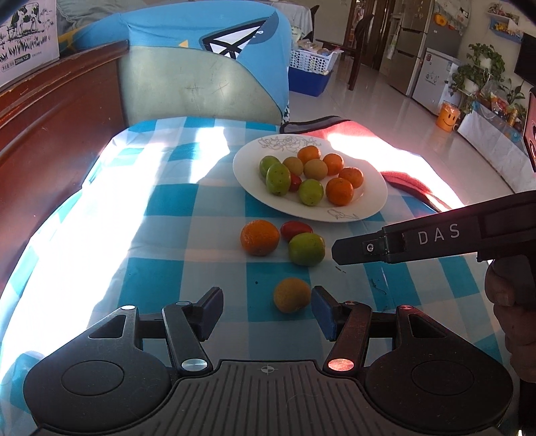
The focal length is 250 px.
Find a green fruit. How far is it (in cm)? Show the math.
Position in the image: (306, 247)
Edges: (288, 249), (325, 249)
Size in the image = 325 - 288 = 37 px
Actual size ~ 3.2 cm
Depth = focal length * actual size / size in the image = 250 * 3.2 / 37 = 21.6 cm
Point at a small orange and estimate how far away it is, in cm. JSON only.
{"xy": [334, 161], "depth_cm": 31.1}
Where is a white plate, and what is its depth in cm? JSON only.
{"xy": [369, 200], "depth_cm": 28.7}
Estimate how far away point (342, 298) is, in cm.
20.6
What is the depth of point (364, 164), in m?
0.347
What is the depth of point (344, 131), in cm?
39.6
